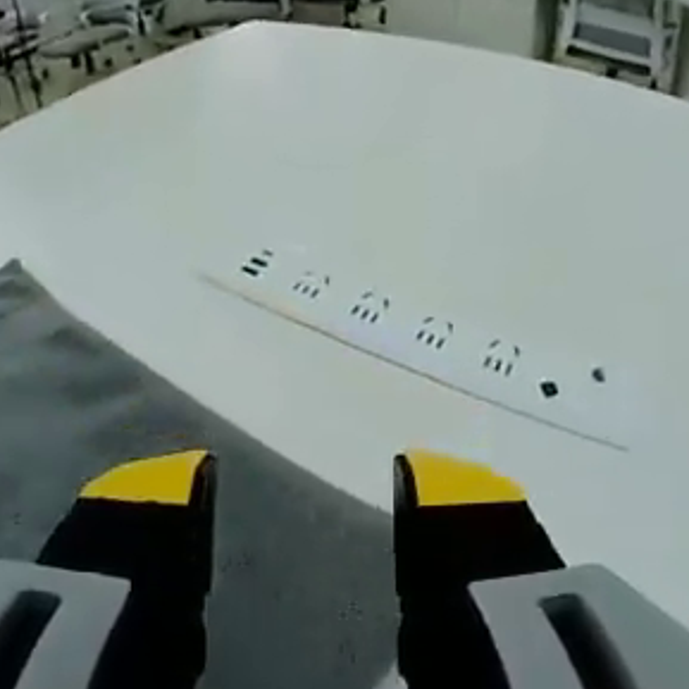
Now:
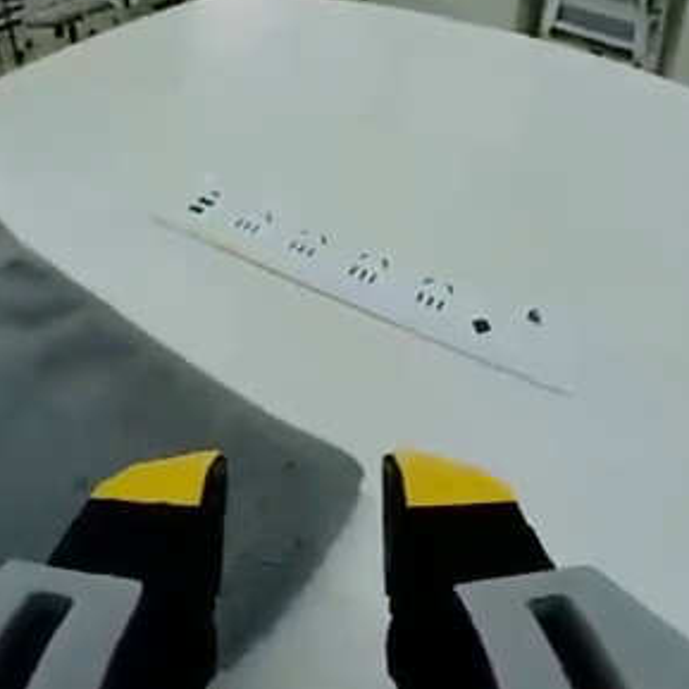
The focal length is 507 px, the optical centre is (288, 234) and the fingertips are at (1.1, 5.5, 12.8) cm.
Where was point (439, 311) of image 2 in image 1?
[508, 375]
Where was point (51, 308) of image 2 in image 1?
[103, 381]
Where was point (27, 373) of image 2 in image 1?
[80, 449]
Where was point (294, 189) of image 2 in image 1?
[329, 236]
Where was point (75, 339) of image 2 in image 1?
[130, 414]
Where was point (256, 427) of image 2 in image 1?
[303, 490]
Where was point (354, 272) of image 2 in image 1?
[421, 338]
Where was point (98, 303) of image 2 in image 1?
[152, 375]
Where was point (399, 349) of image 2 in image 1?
[471, 417]
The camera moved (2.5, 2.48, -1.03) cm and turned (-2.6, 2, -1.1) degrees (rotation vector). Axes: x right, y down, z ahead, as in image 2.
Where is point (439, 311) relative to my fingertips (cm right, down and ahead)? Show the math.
Same point in image 1: (508, 375)
Lens distortion: too large to triangulate
Estimated depth ≈ 26.6 cm
Right of the camera ≈ 8.2 cm
Down from the camera ≈ 4.2 cm
From the fingertips = (right, down, depth) - fingertips = (8.2, 4.2, 26.6) - (1.1, 5.5, 12.8) = (7.1, -1.3, 13.8) cm
Between the fingers? no
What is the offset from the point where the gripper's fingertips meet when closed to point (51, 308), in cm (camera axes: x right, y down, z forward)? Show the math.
Same point in image 1: (103, 381)
Lens distortion: too large to triangulate
Estimated depth ≈ 27.6 cm
Right of the camera ≈ -14.2 cm
Down from the camera ≈ 4.4 cm
From the fingertips = (right, down, depth) - fingertips = (-14.2, 4.4, 27.6) - (1.1, 5.5, 12.8) = (-15.3, -1.1, 14.8) cm
Between the fingers? no
